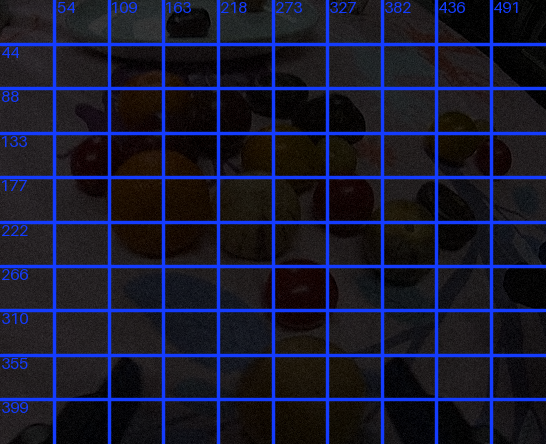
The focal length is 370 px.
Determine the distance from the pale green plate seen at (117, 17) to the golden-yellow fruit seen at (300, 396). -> Straight line: 40.7 centimetres.
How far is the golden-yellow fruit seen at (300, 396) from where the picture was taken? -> I'd say 10.6 centimetres.
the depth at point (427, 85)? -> Somewhere near 33.3 centimetres.
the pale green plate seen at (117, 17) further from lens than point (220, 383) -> Yep.
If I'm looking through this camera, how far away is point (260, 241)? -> Its depth is about 15.9 centimetres.
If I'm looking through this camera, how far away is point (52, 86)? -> It's about 24.4 centimetres away.
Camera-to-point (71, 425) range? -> Roughly 6.8 centimetres.
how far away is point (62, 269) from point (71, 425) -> ~10.2 centimetres
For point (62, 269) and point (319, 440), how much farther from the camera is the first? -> Depth difference is 5.0 centimetres.
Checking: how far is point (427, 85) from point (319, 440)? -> Around 34.3 centimetres, point to point.
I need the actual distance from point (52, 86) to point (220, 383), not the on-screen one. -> Approximately 25.9 centimetres.
